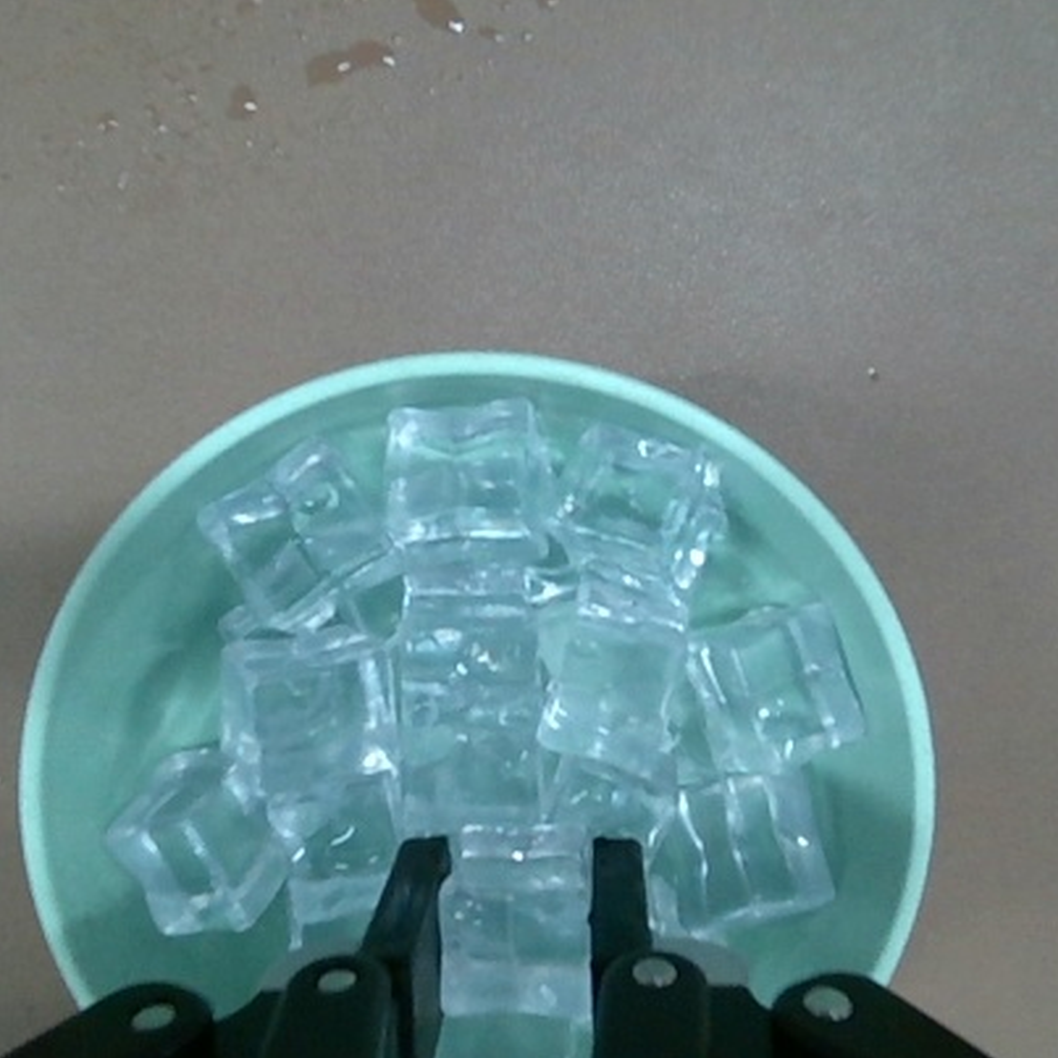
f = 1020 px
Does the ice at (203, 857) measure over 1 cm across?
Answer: Yes.
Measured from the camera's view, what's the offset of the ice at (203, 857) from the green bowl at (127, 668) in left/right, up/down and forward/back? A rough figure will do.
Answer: Right 1 cm, down 3 cm, forward 1 cm.
